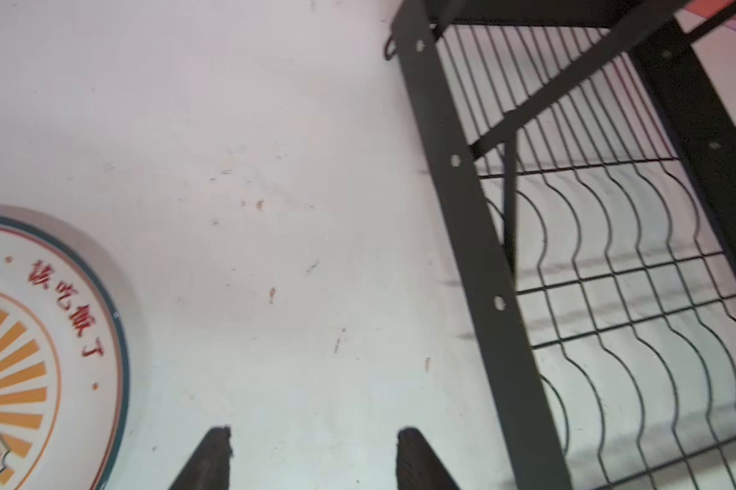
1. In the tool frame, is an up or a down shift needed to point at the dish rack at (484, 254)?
down
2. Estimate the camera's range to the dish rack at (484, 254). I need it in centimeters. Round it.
27 cm
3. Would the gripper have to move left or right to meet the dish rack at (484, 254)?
right
